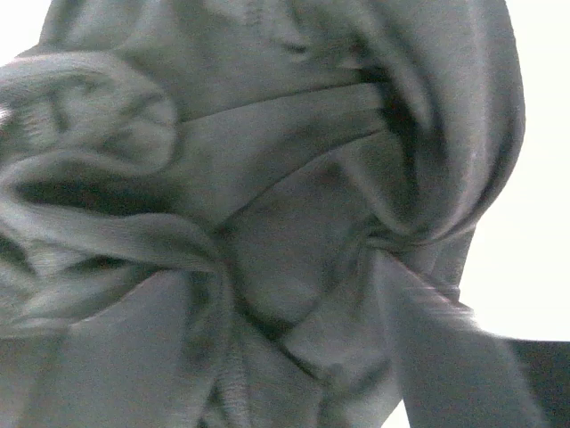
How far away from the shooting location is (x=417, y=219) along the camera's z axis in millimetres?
132

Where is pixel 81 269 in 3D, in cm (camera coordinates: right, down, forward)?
(-7.2, 1.8, 12.1)

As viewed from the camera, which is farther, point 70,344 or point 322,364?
point 322,364

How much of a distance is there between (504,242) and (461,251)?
0.03m

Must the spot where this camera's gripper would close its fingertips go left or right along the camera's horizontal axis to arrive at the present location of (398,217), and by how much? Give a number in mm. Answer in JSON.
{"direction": "right", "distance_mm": 44}

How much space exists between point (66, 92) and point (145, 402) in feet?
0.37

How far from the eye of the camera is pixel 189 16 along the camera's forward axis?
0.13 m

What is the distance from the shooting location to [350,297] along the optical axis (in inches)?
4.77

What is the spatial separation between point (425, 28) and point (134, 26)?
0.10m

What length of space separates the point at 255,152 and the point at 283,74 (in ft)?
0.10

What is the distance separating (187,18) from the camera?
0.413 ft

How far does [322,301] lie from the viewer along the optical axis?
0.456ft

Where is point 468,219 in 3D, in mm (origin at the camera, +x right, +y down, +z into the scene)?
(73, 0, 137)

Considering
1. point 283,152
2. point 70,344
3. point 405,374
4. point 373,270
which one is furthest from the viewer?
point 283,152

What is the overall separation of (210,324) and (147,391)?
0.05 m

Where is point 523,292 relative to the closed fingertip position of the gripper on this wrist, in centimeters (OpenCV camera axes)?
(11.2, 1.7, 1.1)

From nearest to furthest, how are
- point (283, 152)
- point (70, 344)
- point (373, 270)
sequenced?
point (70, 344) → point (373, 270) → point (283, 152)

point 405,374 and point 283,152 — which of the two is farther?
point 283,152

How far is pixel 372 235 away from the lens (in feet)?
0.44

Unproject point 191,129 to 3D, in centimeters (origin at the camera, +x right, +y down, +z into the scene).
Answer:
(-3.6, -3.4, 13.2)

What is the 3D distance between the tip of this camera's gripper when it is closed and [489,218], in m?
0.09

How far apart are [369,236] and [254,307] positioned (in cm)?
5.3

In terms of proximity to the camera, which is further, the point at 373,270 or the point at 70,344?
the point at 373,270

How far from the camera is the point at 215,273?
4.68 inches

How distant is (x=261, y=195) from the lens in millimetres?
135

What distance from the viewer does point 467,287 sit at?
0.523ft

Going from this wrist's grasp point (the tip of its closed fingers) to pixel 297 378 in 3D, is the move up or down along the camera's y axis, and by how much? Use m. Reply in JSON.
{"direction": "down", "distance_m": 0.048}
